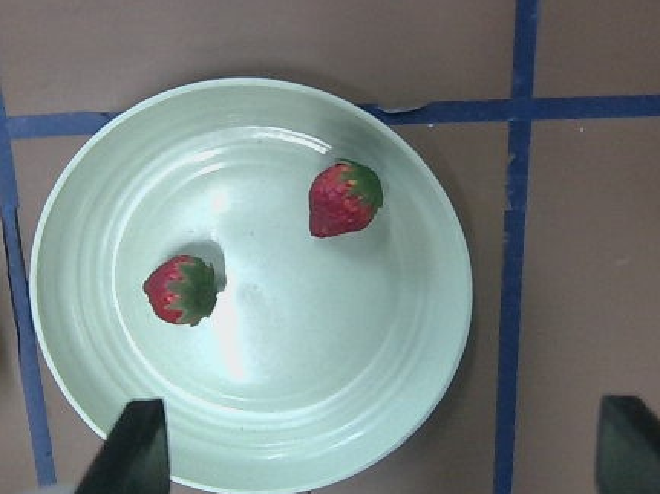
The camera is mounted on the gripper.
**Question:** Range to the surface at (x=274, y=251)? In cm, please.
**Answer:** 33.5cm

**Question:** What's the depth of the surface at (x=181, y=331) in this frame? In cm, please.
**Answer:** 34.5cm

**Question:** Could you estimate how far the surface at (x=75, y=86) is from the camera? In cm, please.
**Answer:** 32.0cm

